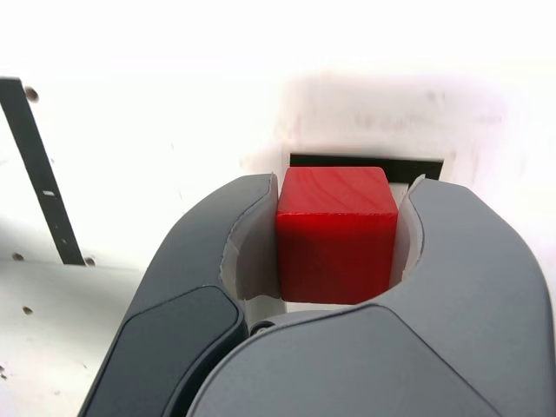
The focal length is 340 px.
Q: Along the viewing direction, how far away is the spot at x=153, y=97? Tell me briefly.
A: Approximately 210 millimeters.
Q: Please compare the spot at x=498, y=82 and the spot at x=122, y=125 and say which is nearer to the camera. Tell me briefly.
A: The spot at x=498, y=82, by the look of it.
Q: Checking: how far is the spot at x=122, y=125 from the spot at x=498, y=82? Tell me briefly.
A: Straight line: 229 millimeters.
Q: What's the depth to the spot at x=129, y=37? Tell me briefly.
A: Close to 194 millimeters.
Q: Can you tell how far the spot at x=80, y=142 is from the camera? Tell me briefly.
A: Around 230 millimeters.
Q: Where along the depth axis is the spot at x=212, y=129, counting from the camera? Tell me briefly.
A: Around 217 millimeters.
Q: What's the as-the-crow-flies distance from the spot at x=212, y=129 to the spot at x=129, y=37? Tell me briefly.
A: It comes to 69 millimeters.
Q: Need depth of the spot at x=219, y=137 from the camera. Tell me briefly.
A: Its depth is about 219 millimeters.
